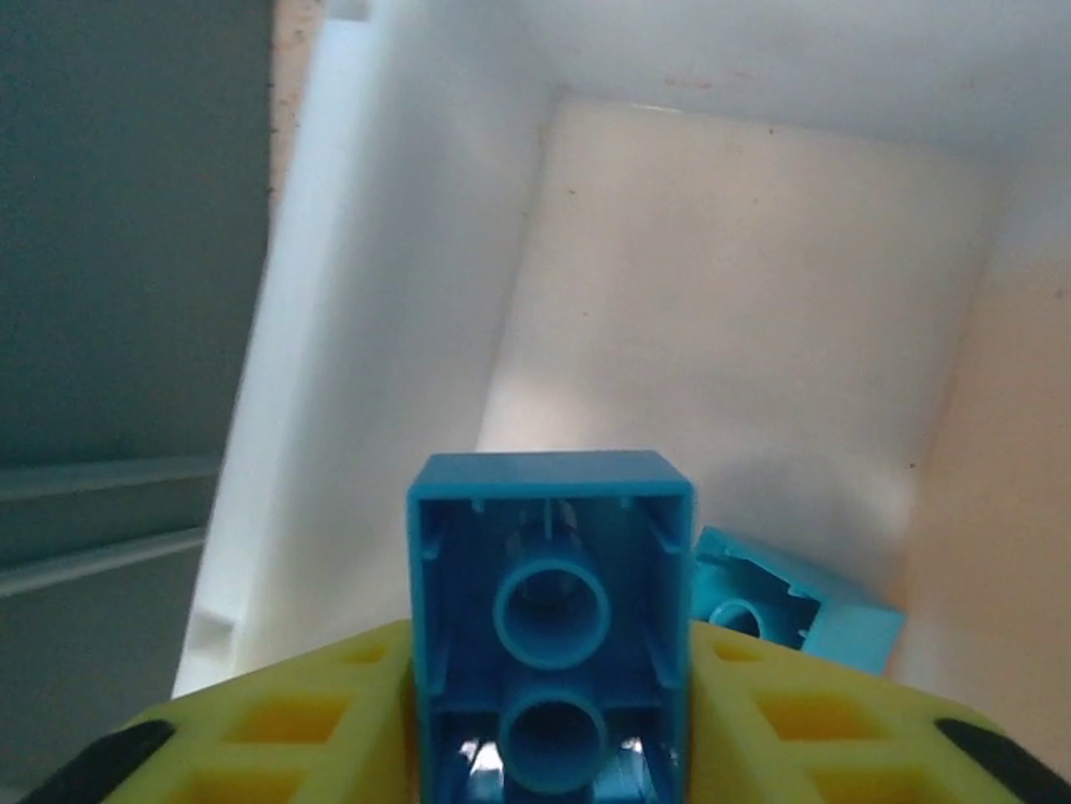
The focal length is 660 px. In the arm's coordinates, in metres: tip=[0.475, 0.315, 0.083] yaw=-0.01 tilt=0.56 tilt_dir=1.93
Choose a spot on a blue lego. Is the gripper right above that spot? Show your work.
Blue lego: at (548, 556)
Spot straight below the gripper: (547, 652)
Error right in the image ≈ 0.005 m
Error up in the image ≈ 0.017 m
Image right, in the arm's axes = (cos(yaw), sin(yaw)) = (cos(-0.01), sin(-0.01)) = (1.000, -0.010)
Image up, in the arm's axes = (-sin(yaw), cos(yaw)) = (0.010, 1.000)
Move = error right × image right + error up × image up = 0.005 × (1.000, -0.010) + 0.017 × (0.010, 1.000) = (0.005, 0.017) m
Goal = tip + move = (0.475, 0.315) + (0.005, 0.017) = (0.480, 0.332) m
Length of the move = √(0.005² + 0.017²) = 0.018 m
Lined up (within 0.02 m)? 0.018 < 0.02, so yes
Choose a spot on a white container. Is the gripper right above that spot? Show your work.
White container: at (696, 230)
Spot straight below the gripper: (547, 652)
Error right in the image ≈ 0.022 m
Error up in the image ≈ 0.078 m
Image right, in the arm's axes = (cos(yaw), sin(yaw)) = (cos(-0.01), sin(-0.01)) = (1.000, -0.010)
Image up, in the arm's axes = (-sin(yaw), cos(yaw)) = (0.010, 1.000)
Move = error right × image right + error up × image up = 0.022 × (1.000, -0.010) + 0.078 × (0.010, 1.000) = (0.023, 0.078) m
Goal = tip + move = (0.475, 0.315) + (0.023, 0.078) = (0.498, 0.393) m
Length of the move = √(0.023² + 0.078²) = 0.081 m
Lined up (within 0.02 m)? 0.081 ≥ 0.02, so no
